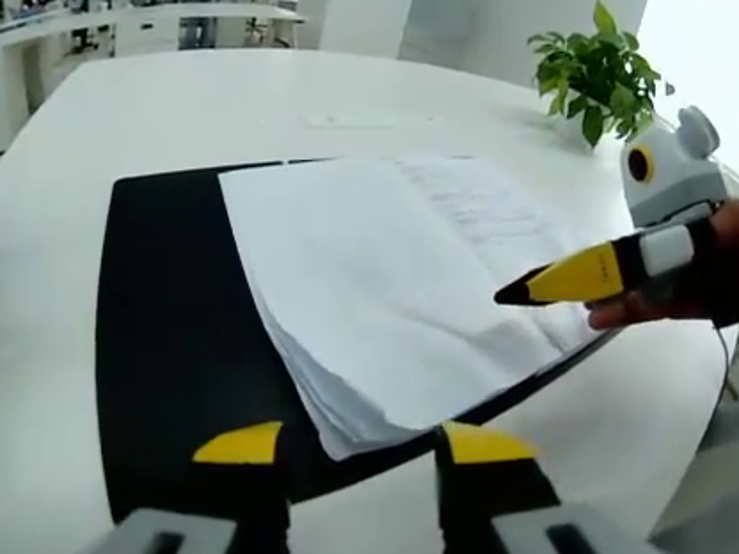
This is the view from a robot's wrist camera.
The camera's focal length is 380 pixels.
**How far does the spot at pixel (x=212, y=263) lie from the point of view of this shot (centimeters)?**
roughly 25.8 centimeters

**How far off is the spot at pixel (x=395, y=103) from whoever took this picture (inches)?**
roughly 25.7 inches

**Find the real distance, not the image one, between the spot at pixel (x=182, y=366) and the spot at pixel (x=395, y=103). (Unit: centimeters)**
roughly 61.6 centimeters

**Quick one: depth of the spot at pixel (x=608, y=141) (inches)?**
roughly 40.6 inches

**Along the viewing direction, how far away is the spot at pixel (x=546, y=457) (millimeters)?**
roughly 198 millimeters

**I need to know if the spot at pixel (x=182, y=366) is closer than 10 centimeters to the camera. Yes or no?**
no

